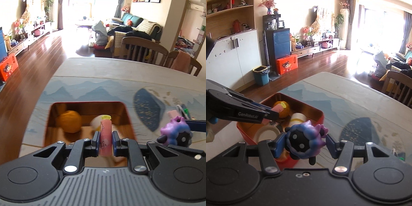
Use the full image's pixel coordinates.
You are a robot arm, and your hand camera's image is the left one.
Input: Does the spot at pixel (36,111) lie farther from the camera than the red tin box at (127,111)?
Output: yes
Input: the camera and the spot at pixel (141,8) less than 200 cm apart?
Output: no
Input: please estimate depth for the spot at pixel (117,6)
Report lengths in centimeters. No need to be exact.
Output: Approximately 336 cm.
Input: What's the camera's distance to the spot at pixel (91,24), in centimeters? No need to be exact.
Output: I'd estimate 253 cm.
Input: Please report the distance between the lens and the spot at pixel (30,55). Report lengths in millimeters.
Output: Maybe 2223 mm.
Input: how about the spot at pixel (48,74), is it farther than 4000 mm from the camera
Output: no
